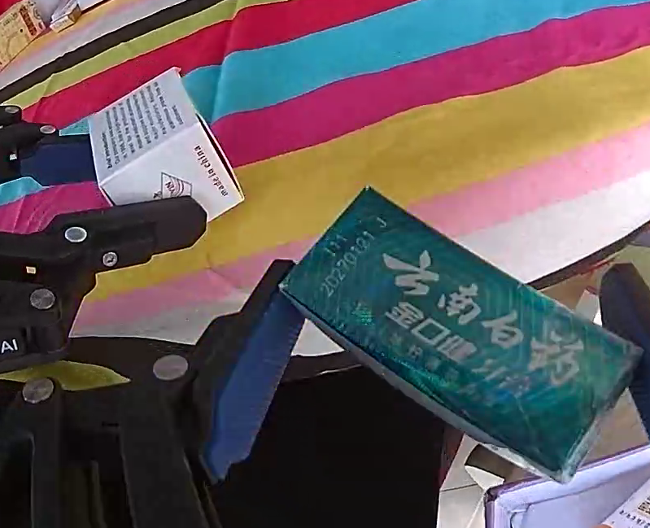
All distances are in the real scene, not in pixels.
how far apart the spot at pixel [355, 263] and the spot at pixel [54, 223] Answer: Roughly 94 millimetres in a straight line.
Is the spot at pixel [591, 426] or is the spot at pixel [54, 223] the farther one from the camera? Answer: The more distant is the spot at pixel [54, 223].
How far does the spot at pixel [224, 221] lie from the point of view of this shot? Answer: Its depth is about 204 millimetres.
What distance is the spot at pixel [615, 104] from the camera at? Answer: Somewhere near 167 millimetres.
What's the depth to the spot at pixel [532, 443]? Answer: 79 millimetres.
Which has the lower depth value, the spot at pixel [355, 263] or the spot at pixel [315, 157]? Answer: The spot at pixel [355, 263], I think.
